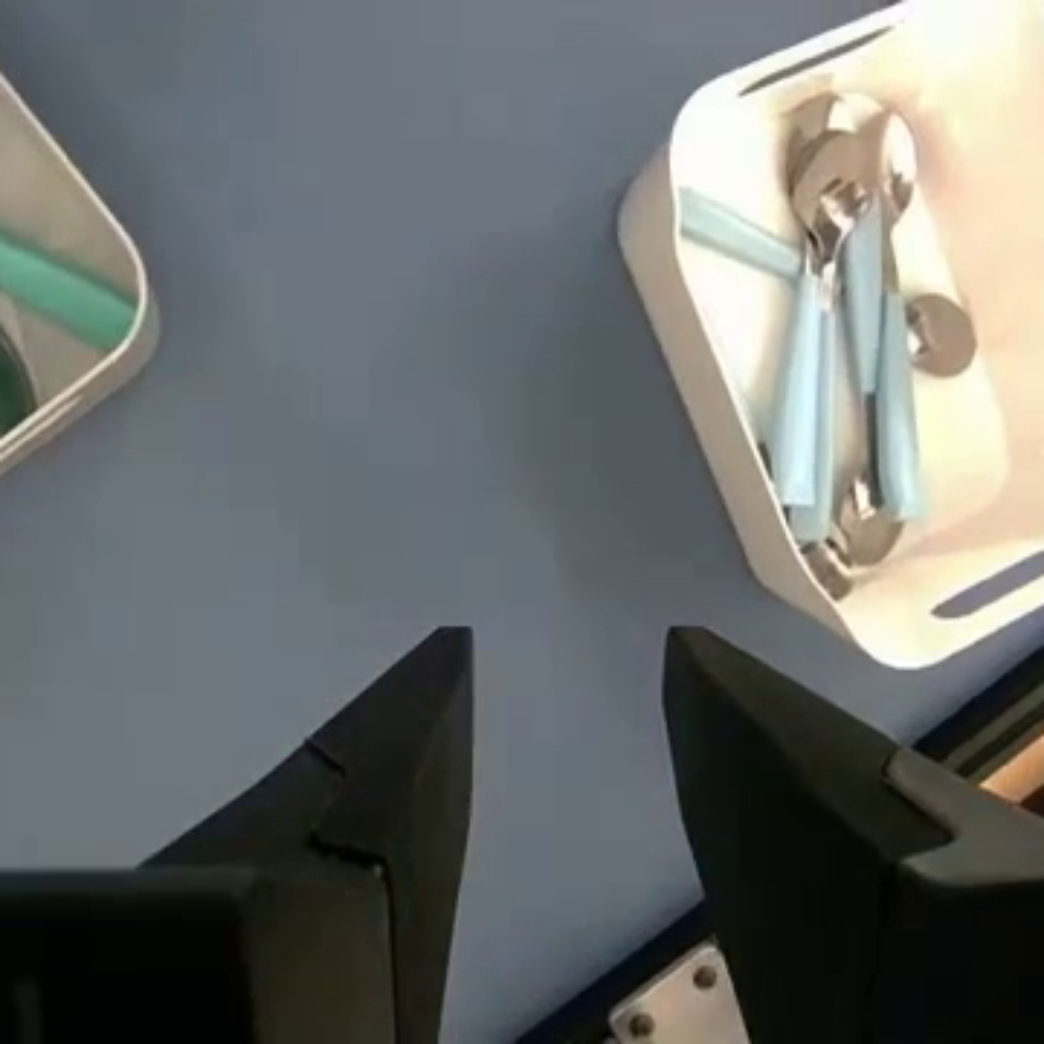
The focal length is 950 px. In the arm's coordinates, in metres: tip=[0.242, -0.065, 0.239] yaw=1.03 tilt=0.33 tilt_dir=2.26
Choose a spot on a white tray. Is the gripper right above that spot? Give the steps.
White tray: at (1033, 523)
Spot straight below the gripper: (455, 539)
Offset right in the image ≈ 0.224 m
Offset up in the image ≈ 0.007 m
Image right, in the arm's axes = (cos(yaw), sin(yaw)) = (cos(1.03), sin(1.03)) = (0.515, 0.857)
Image up, in the arm's axes = (-sin(yaw), cos(yaw)) = (-0.857, 0.515)
Move = offset right × image right + offset up × image up = 0.224 × (0.515, 0.857) + 0.007 × (-0.857, 0.515) = (0.109, 0.196) m
Goal = tip + move = (0.242, -0.065) + (0.109, 0.196) = (0.351, 0.131) m
Length of the move = √(0.109² + 0.196²) = 0.224 m
Lined up (within 0.02 m)? 0.224 ≥ 0.02, so no
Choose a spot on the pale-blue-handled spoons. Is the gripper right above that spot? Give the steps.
Pale-blue-handled spoons: at (897, 416)
Spot straight below the gripper: (455, 539)
Offset right in the image ≈ 0.170 m
Offset up in the image ≈ 0.049 m
Image right, in the arm's axes = (cos(yaw), sin(yaw)) = (cos(1.03), sin(1.03)) = (0.515, 0.857)
Image up, in the arm's axes = (-sin(yaw), cos(yaw)) = (-0.857, 0.515)
Move = offset right × image right + offset up × image up = 0.170 × (0.515, 0.857) + 0.049 × (-0.857, 0.515) = (0.046, 0.171) m
Goal = tip + move = (0.242, -0.065) + (0.046, 0.171) = (0.288, 0.106) m
Length of the move = √(0.046² + 0.171²) = 0.177 m
Lined up (within 0.02 m)? 0.177 ≥ 0.02, so no
